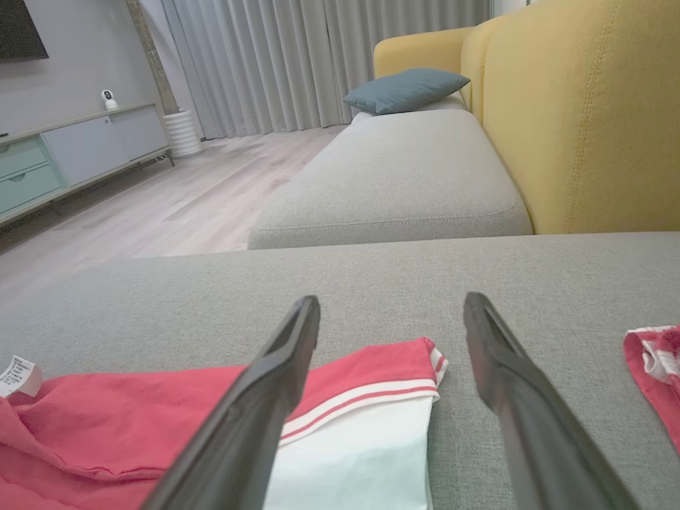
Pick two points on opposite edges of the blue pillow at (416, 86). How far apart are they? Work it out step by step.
Physical size ≈ 49.6 cm
Endpoints: (356, 106), (458, 74)
Apparent size = √((458 − 356)² + (106 − 74)²) = 107 px
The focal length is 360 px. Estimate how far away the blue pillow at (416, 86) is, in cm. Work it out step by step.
Depth = focal length × physical size ÷ apparent size = 360 × 49.6 ÷ 107 = 166.9 cm
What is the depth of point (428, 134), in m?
1.087
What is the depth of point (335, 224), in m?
0.666
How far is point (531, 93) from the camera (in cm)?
67.9
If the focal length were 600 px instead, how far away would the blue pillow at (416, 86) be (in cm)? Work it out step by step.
Depth = focal length × physical size ÷ apparent size = 600 × 49.6 ÷ 107 = 278.1 cm
